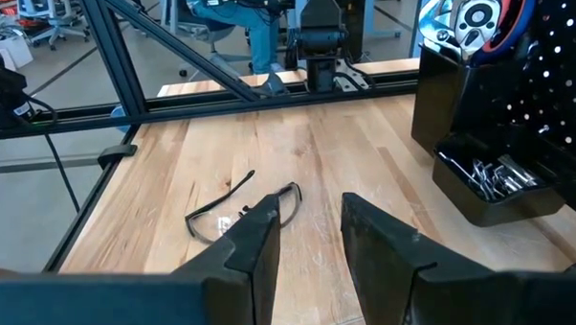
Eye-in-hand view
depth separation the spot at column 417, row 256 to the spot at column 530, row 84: 28 cm
